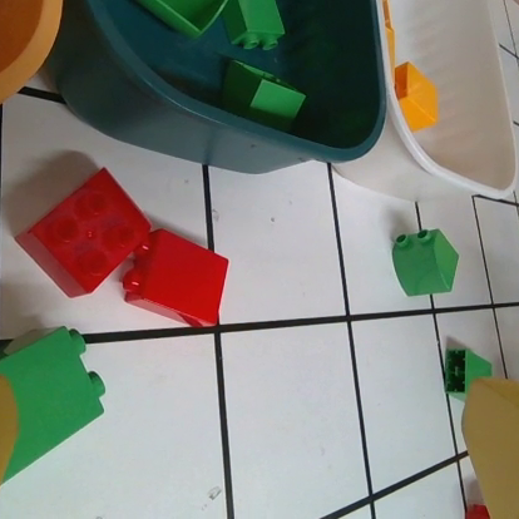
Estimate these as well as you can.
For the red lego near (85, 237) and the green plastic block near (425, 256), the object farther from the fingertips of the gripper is the green plastic block.
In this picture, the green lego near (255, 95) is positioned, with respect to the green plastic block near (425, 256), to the left.
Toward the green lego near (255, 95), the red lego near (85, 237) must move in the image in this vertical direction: up.
